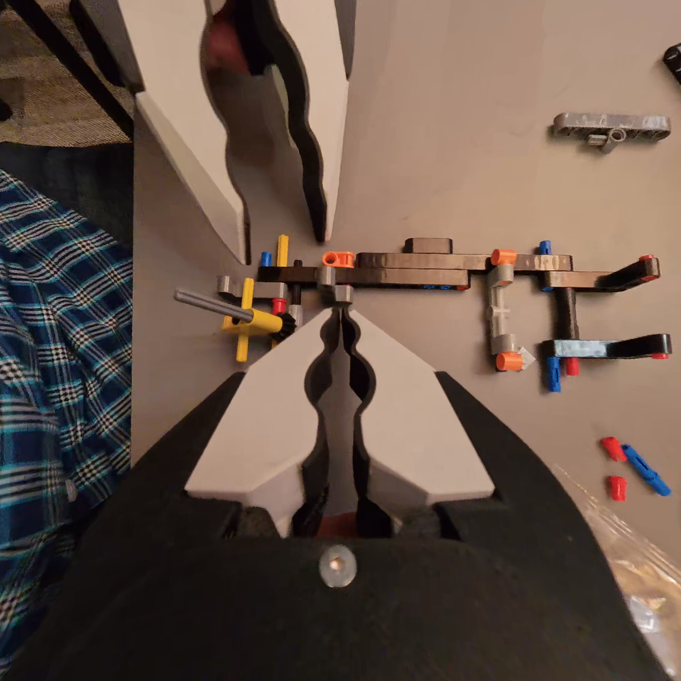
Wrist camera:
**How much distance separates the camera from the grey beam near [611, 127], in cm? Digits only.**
16.1

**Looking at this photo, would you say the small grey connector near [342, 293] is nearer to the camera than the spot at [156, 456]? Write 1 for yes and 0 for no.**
0

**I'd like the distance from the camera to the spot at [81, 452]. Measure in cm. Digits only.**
15.4

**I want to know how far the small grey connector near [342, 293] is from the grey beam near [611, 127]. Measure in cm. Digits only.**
15.8

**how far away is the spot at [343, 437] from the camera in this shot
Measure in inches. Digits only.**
6.0

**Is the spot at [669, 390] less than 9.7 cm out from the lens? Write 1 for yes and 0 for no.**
0

